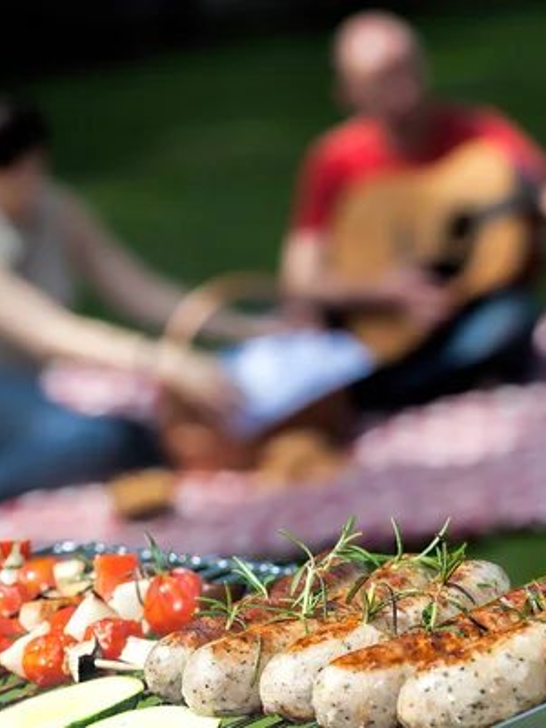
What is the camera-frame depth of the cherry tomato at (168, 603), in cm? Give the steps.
Edge pixels: (167, 573), (167, 634)
True span across the view ≈ 10.3 cm
Apparent span = 634 - 573 = 61 px
Focal length ≈ 1950 px
Distance = focal length × true span / apparent span = 1950 × 10.3 / 61 = 329.3 cm
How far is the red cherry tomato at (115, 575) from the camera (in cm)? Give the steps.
Edge pixels: (108, 552), (108, 601)
True span across the view ≈ 8.6 cm
Apparent span = 601 - 552 = 49 px
Distance = focal length × true span / apparent span = 1950 × 8.6 / 49 = 342.2 cm
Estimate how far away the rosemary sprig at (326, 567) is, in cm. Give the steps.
Edge pixels: (355, 517), (300, 617)
True span across the view ≈ 17.8 cm
Apparent span = √((355 - 300)² + (617 - 517)²) = 114 px
Distance = focal length × true span / apparent span = 1950 × 17.8 / 114 = 304.5 cm
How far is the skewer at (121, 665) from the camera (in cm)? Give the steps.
Edge pixels: (93, 662), (142, 669)
True span across the view ≈ 7.8 cm
Apparent span = √((142 - 93)² + (669 - 662)²) = 49 px
Distance = focal length × true span / apparent span = 1950 × 7.8 / 49 = 310.4 cm
